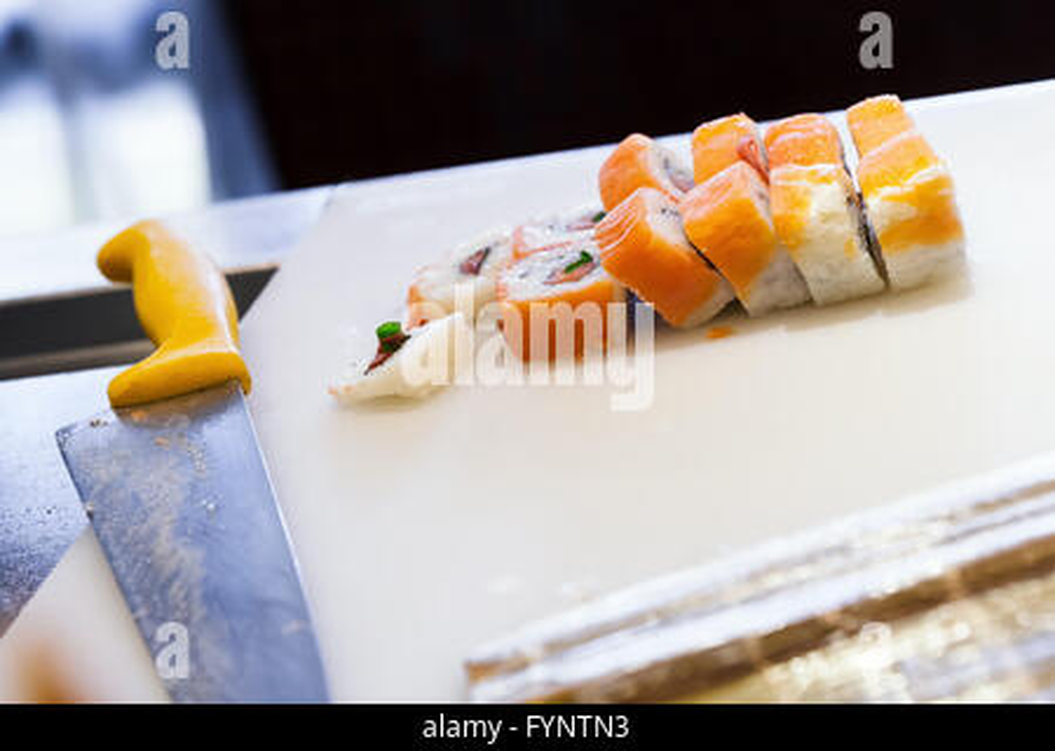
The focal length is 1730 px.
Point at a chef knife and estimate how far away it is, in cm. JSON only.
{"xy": [193, 494], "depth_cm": 92.5}
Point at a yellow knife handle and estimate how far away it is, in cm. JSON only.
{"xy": [174, 315], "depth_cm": 107.9}
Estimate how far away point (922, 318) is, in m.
1.000
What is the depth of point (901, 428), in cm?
90.6
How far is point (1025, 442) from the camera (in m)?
0.879
